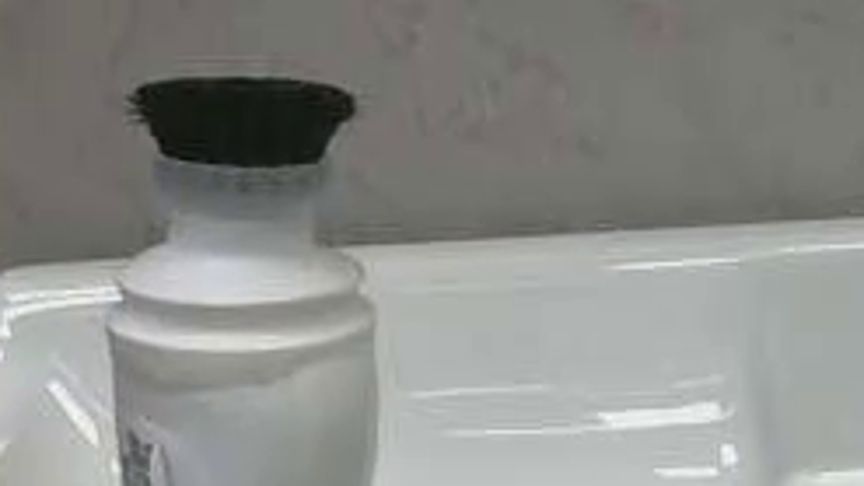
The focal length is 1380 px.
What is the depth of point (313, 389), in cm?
19.2
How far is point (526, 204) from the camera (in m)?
0.420
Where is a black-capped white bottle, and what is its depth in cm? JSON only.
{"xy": [246, 449], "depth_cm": 19.2}
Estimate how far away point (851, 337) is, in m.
0.388
